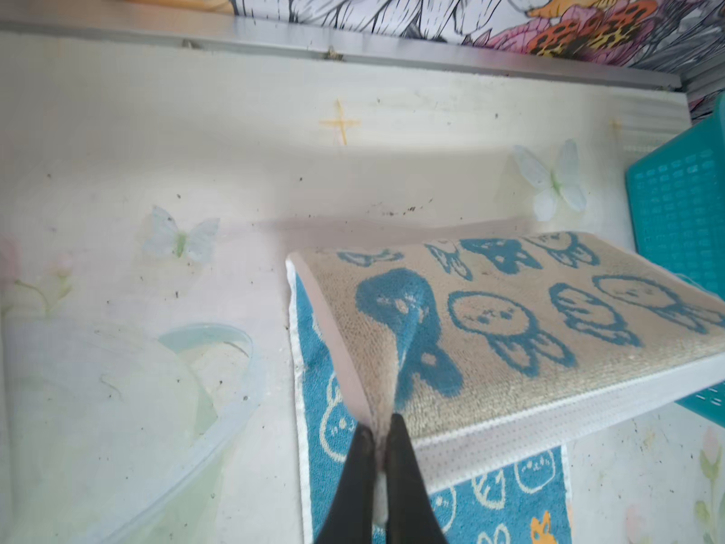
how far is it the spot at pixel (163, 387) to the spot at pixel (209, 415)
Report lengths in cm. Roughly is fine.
The spot at pixel (163, 387) and the spot at pixel (209, 415) are 3 centimetres apart.
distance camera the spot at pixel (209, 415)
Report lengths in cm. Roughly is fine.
The depth of the spot at pixel (209, 415) is 21 centimetres.
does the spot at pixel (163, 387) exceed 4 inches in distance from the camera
yes
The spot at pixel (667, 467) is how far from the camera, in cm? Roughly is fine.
The camera is separated from the spot at pixel (667, 467) by 37 centimetres.
